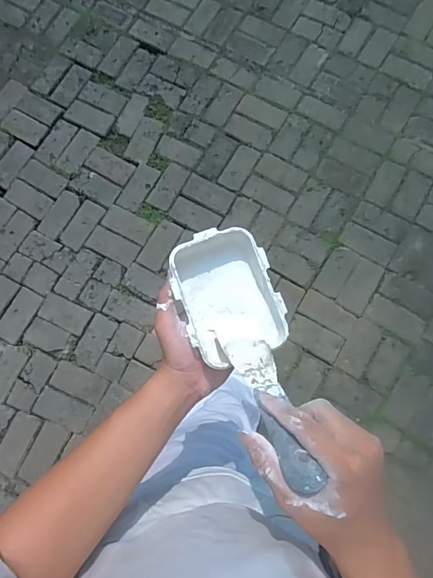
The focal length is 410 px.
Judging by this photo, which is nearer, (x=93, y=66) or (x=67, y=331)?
(x=67, y=331)

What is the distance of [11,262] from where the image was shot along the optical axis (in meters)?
1.542

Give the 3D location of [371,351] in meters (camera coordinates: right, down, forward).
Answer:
(0.542, 0.217, 1.425)

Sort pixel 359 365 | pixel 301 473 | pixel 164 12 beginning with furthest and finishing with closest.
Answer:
1. pixel 164 12
2. pixel 359 365
3. pixel 301 473

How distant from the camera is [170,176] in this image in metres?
1.606

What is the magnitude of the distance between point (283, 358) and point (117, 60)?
4.587 ft

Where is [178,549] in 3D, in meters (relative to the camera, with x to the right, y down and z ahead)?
(-0.028, 0.194, 0.305)

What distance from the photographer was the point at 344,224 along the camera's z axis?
1.541 metres

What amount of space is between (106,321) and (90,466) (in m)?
1.144

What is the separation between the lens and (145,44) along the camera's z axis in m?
1.729

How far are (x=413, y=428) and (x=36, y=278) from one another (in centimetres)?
143.1

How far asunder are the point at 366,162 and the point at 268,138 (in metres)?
0.393

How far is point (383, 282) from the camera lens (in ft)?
4.863

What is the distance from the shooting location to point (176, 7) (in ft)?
5.793

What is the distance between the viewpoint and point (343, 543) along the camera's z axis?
30.9 cm

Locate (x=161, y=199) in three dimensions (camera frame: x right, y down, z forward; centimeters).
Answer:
(-21.4, -34.6, 158.6)

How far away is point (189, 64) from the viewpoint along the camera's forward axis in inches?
67.16

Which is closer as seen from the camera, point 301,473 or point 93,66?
point 301,473

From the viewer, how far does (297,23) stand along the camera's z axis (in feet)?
5.723

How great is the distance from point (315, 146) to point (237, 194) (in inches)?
14.49

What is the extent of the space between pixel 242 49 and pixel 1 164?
1.100m

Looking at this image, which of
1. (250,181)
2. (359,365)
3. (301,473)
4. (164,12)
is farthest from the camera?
(164,12)

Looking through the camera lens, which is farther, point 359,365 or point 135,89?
point 135,89
